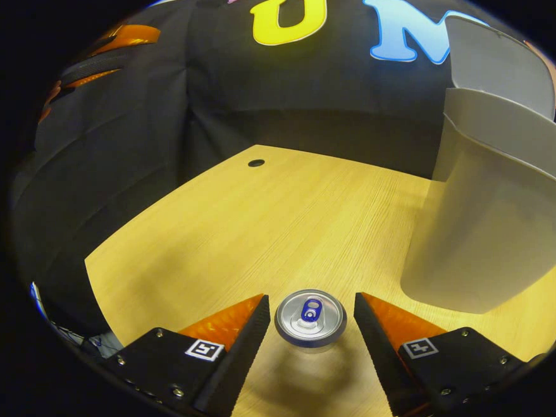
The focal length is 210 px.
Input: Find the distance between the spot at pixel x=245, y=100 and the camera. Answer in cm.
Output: 61.8 centimetres or so.
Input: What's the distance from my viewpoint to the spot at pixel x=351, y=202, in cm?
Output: 39.7 centimetres from the camera.
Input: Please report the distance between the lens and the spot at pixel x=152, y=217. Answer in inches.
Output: The depth is 18.2 inches.
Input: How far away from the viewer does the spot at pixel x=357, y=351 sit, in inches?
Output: That's 6.5 inches.
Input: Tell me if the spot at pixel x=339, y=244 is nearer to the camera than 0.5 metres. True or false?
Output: true
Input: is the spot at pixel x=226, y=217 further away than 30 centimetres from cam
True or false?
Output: true
